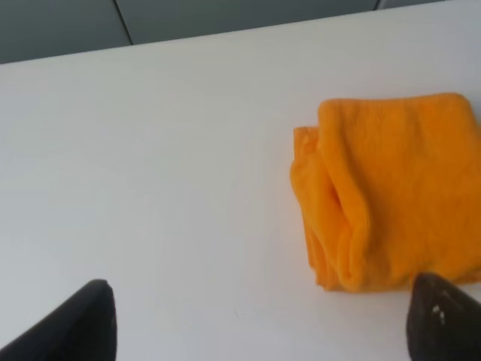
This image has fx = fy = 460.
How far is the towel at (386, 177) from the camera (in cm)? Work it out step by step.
True span ≈ 17.3 cm
Edges: (382, 99), (392, 289)
Span in the image = √((392 - 382)² + (289 - 99)²) = 190 px
Depth = focal length × true span / span in the image = 460 × 17.3 / 190 = 41.9 cm
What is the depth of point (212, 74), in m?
0.50
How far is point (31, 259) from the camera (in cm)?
43.5
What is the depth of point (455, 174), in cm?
40.8
